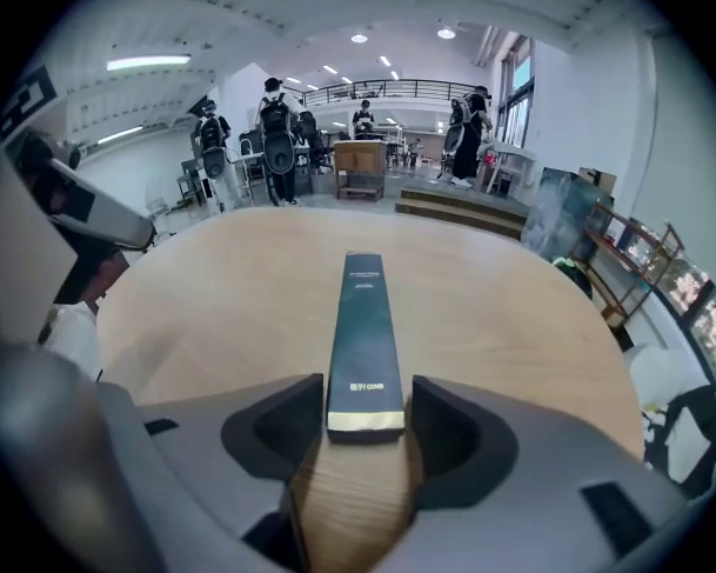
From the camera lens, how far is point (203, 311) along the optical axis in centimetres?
16.9

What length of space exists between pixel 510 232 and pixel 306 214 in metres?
2.094

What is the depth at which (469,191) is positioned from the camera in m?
1.966

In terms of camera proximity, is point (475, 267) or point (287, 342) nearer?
point (287, 342)

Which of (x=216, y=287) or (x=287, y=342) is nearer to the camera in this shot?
(x=287, y=342)

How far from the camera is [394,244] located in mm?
273

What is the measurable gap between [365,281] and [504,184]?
3932 mm

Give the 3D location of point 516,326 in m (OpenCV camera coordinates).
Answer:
(0.165, 0.041, 0.144)

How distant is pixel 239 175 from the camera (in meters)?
2.872

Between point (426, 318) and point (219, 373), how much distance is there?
18.8 cm

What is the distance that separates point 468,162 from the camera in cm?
207.5

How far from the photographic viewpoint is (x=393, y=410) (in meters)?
0.077

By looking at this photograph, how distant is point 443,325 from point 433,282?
63 mm

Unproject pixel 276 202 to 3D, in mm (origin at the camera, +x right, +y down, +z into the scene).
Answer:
(-1201, -1230, 2378)

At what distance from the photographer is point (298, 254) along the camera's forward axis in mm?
255

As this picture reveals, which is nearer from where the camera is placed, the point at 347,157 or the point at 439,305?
the point at 439,305

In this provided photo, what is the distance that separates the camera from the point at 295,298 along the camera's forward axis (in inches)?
7.29

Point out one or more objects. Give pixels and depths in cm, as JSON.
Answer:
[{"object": "long dark teal box", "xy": [365, 340], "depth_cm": 10.6}, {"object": "round wooden table", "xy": [222, 294], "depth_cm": 19.1}]
